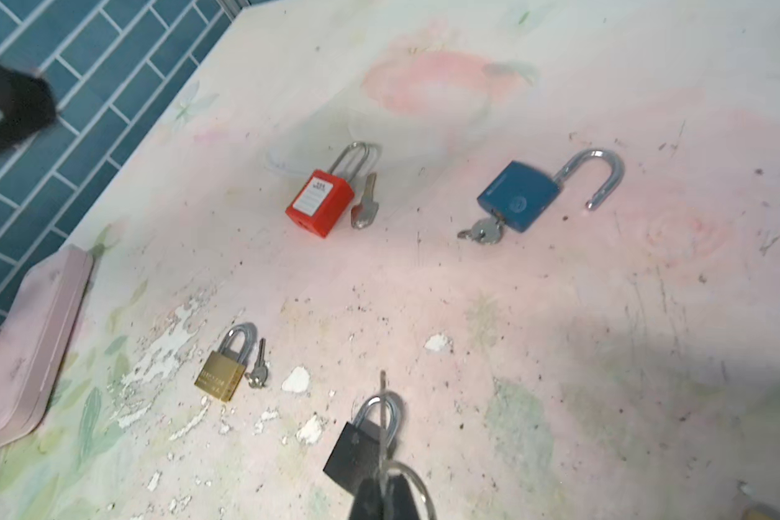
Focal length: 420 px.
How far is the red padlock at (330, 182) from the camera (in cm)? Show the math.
Physical span ≈ 4.0 cm
Opposite edges: (315, 171), (352, 198)
Span in pixels = √((352 − 315)² + (198 − 171)²) = 46 px
Depth = focal length × physical span / span in pixels = 420 × 4.0 / 46 = 36.5 cm
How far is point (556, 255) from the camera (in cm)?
24.9
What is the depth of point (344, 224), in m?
0.341
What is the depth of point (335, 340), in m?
0.289
